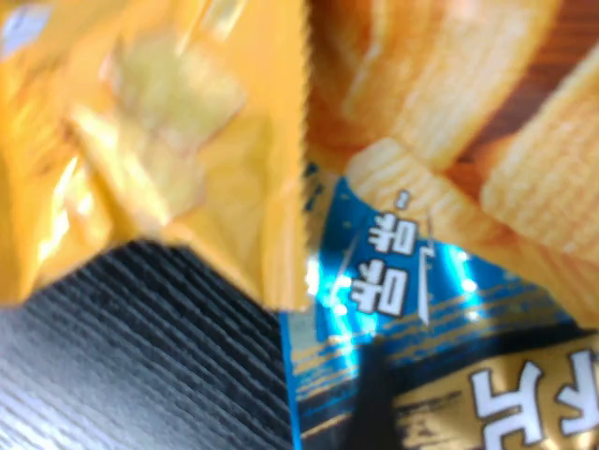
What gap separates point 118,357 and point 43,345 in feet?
0.067

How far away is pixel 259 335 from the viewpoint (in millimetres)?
161

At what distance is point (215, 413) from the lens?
0.540ft

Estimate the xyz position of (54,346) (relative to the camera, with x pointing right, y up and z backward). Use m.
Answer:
(-0.067, -0.030, -0.159)

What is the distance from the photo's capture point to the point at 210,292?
0.159 m

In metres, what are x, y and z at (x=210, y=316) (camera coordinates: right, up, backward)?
(-0.025, -0.022, -0.161)

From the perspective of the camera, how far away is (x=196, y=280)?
15.8 centimetres

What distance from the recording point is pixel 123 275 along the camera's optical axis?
6.20 inches

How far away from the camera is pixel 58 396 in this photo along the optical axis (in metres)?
0.160

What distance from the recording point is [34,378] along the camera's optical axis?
6.26 inches

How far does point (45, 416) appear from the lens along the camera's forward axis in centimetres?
16.0

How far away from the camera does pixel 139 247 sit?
0.510ft

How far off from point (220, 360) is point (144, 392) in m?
0.023

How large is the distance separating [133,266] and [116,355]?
2.6cm

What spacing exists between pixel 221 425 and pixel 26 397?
2.14 inches

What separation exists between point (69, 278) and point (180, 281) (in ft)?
0.097

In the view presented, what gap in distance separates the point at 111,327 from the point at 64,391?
0.022m

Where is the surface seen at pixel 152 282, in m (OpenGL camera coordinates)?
(-0.041, -0.013, -0.158)
